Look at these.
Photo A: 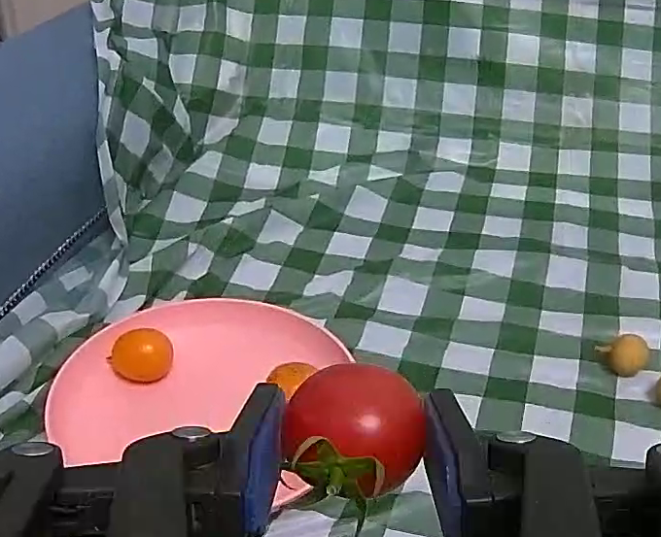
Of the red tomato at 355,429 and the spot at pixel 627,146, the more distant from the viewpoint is the spot at pixel 627,146.
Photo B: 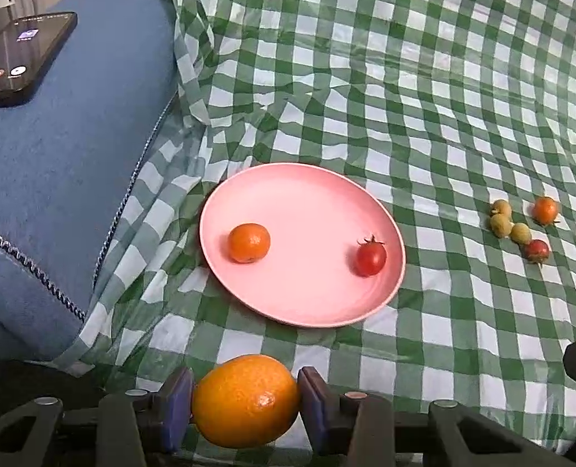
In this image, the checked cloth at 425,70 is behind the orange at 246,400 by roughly 21.4 inches.
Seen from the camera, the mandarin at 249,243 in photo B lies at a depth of 14.2 inches.
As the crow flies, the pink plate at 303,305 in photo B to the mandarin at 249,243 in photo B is 2.8 inches.
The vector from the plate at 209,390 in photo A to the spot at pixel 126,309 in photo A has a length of 4.1 inches.
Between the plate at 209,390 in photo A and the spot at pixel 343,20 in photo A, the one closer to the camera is the plate at 209,390 in photo A.
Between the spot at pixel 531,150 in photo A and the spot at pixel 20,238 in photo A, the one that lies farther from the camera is the spot at pixel 531,150 in photo A.
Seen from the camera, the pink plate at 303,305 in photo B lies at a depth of 14.2 inches.
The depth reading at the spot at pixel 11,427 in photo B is 2.8 inches.
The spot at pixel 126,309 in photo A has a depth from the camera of 20.6 inches.
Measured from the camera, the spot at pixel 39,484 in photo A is 3.3 inches away.
